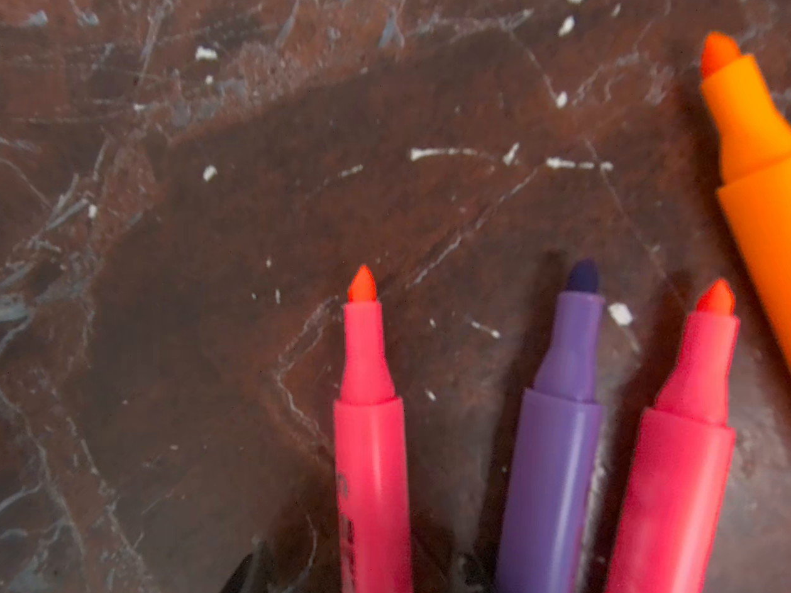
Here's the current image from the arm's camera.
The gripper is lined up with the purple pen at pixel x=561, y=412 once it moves 0.040 m to the right and 0.039 m up.
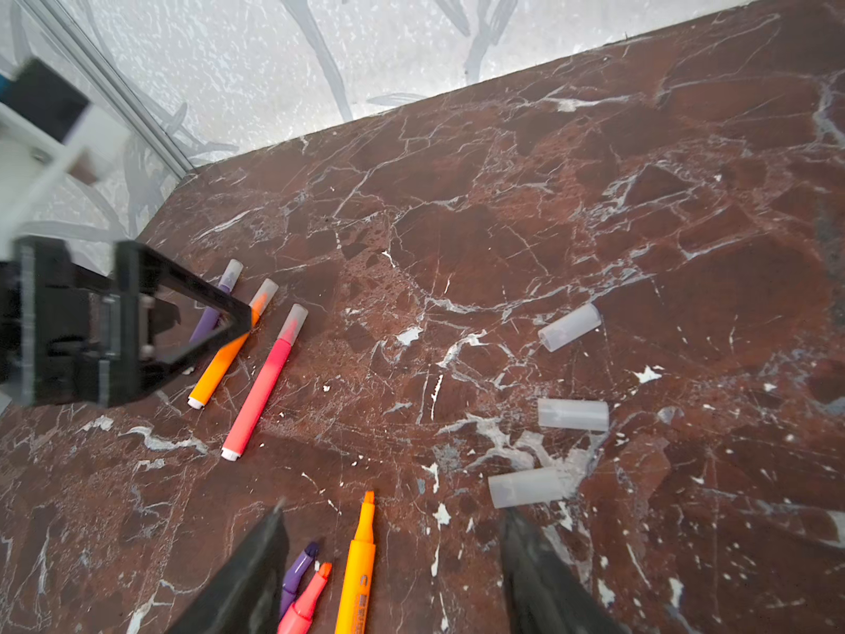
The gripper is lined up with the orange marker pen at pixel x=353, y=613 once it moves 0.020 m to the left and 0.124 m down.
